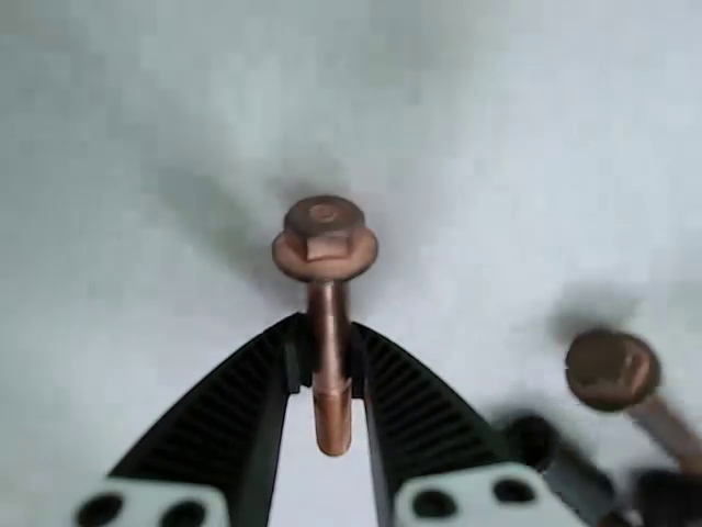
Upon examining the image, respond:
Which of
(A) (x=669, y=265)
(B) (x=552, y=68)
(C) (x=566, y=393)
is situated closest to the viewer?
(B) (x=552, y=68)

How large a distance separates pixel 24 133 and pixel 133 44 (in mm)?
36

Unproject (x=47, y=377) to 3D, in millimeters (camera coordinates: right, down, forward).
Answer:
(-98, 37, 161)

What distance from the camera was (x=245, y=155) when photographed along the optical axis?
4.00 inches

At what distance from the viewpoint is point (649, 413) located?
0.385 ft

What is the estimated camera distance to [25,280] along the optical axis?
0.135 metres

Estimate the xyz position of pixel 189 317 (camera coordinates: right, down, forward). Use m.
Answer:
(-0.044, 0.015, 0.135)

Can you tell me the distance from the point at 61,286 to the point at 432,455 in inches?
4.26

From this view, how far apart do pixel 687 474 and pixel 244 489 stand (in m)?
0.131

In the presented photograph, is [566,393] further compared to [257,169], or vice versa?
[566,393]

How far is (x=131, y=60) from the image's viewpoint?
0.307ft

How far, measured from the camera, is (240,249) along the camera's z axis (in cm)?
11.8

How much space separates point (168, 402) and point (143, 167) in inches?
3.36

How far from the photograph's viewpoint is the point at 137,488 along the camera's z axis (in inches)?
2.91

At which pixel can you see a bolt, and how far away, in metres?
[325, 247], 0.099 metres

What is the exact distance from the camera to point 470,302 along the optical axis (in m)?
0.117

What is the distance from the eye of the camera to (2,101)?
0.339 ft

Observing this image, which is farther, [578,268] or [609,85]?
[578,268]
